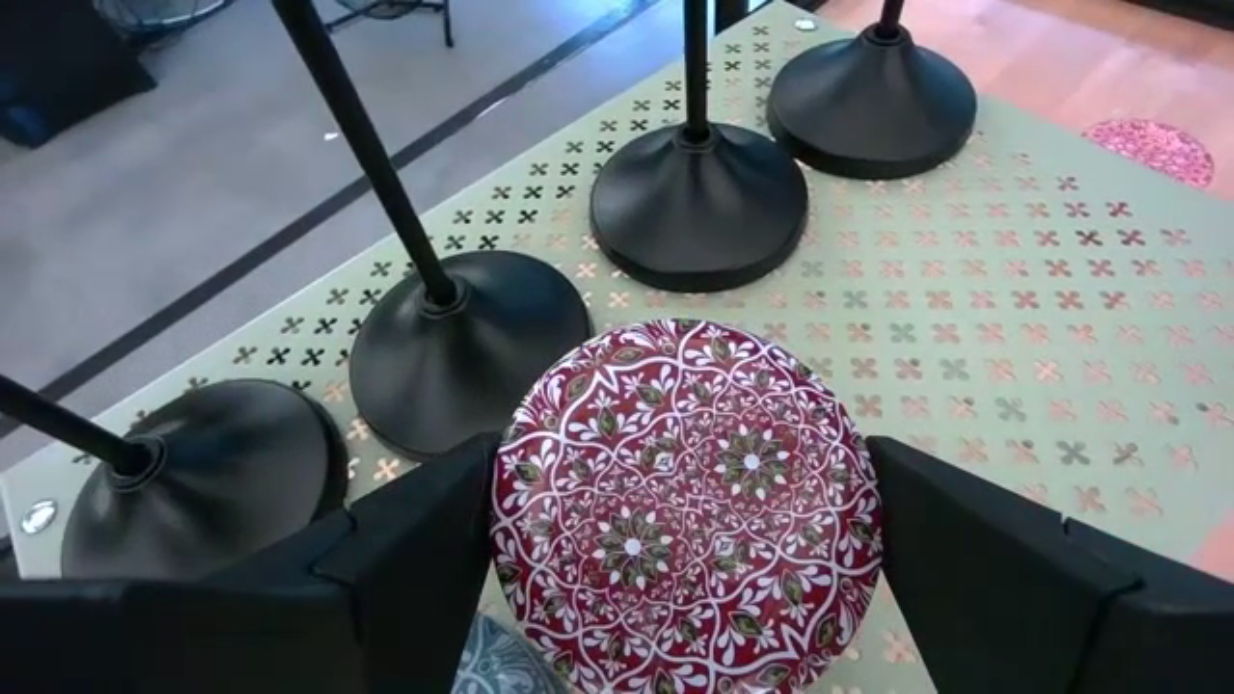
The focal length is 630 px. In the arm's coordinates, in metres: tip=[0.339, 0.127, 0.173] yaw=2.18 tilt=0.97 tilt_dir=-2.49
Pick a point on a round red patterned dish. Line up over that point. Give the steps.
Round red patterned dish: at (685, 509)
Spot straight below the gripper: (680, 461)
Offset right in the picture ≈ 0.000 m
Offset up in the picture ≈ -0.014 m
Picture right, in the arm's axes = (cos(yaw), sin(yaw)) = (cos(2.18), sin(2.18)) = (-0.572, 0.820)
Picture up, in the arm's axes = (-sin(yaw), cos(yaw)) = (-0.820, -0.572)
Move = offset right · picture right + offset up · picture up = 0.000 · (-0.572, 0.820) + (-0.014) · (-0.820, -0.572) = (0.011, 0.008) m
New position = tip + move = (0.339, 0.127) + (0.011, 0.008) = (0.350, 0.135) m
Distance to move = √(0.011² + 0.008²) = 0.014 m
Lined up already (within 0.02 m)? 0.014 < 0.02, so yes
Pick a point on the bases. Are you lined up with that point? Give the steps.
Bases: at (698, 193)
Spot straight below the gripper: (680, 461)
Offset right in the picture ≈ 0.011 m
Offset up in the picture ≈ 0.094 m
Picture right, in the arm's axes = (cos(yaw), sin(yaw)) = (cos(2.18), sin(2.18)) = (-0.572, 0.820)
Picture up, in the arm's axes = (-sin(yaw), cos(yaw)) = (-0.820, -0.572)
Move = offset right · picture right + offset up · picture up = 0.011 · (-0.572, 0.820) + 0.094 · (-0.820, -0.572) = (-0.083, -0.045) m
New position = tip + move = (0.339, 0.127) + (-0.083, -0.045) = (0.256, 0.082) m
Distance to move = √((-0.083)² + (-0.045)²) = 0.094 m
Lined up (within 0.02 m)? 0.094 ≥ 0.02, so no
